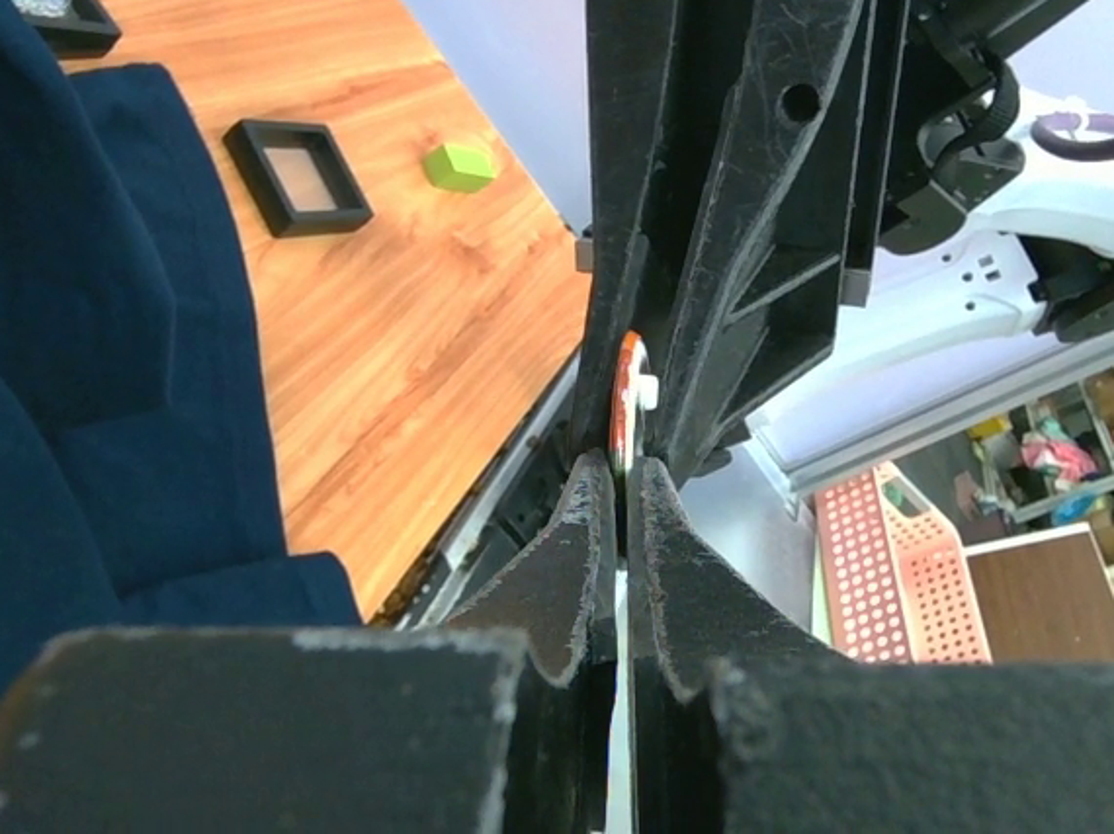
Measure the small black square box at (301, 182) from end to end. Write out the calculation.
True size ≈ 7.7 cm
Edges: (269, 121), (327, 232)
Size in pixels = √((327 − 269)² + (232 − 121)²) = 125 px
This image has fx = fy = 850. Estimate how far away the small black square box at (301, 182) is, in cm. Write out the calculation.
Distance = focal length × true size ÷ size in pixels = 850 × 7.7 ÷ 125 = 52.4 cm
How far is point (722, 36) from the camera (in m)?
0.177
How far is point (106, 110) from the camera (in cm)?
42.6
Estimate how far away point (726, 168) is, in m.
0.166
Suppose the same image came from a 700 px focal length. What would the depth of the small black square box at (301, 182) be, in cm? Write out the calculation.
Distance = focal length × true size ÷ size in pixels = 700 × 7.7 ÷ 125 = 43.1 cm
